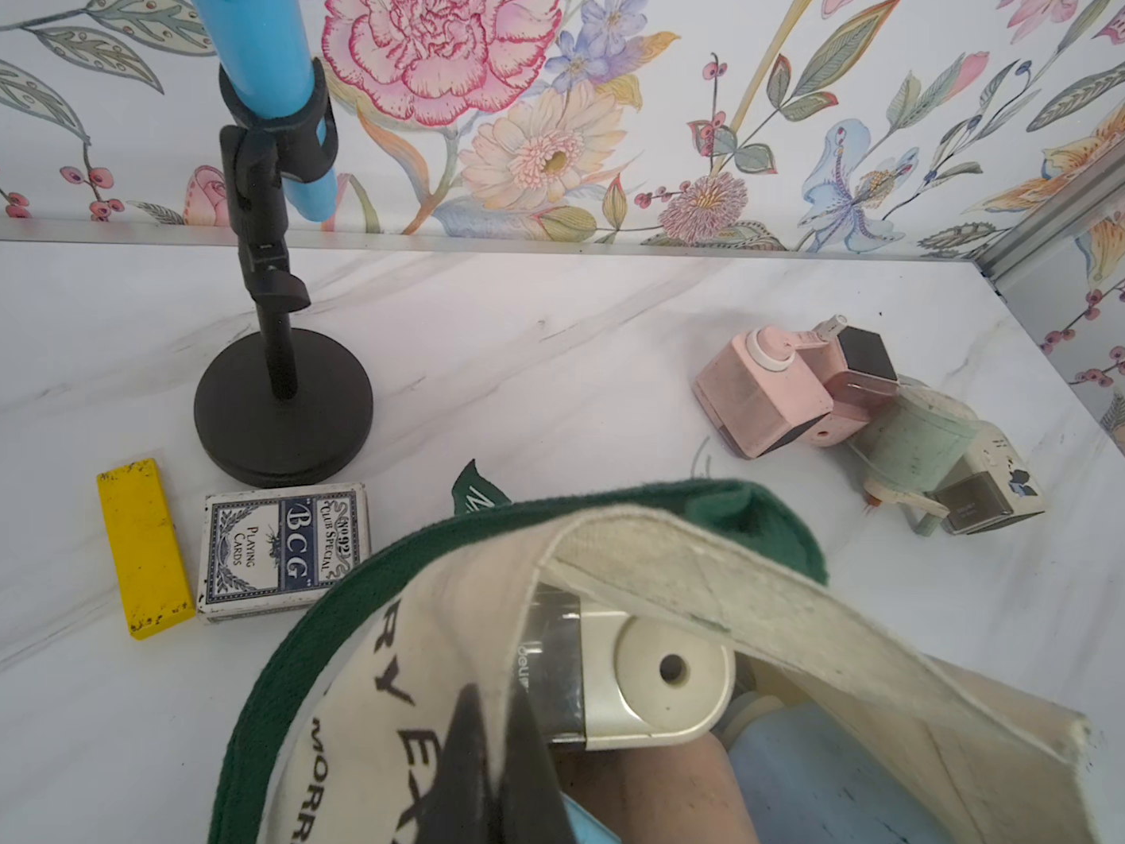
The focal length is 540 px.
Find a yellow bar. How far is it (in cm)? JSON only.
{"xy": [136, 513], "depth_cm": 30.0}
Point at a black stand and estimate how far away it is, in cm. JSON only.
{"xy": [284, 391], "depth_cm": 33.7}
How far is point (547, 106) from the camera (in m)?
0.407
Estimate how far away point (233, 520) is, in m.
0.303
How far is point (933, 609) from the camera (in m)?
0.401
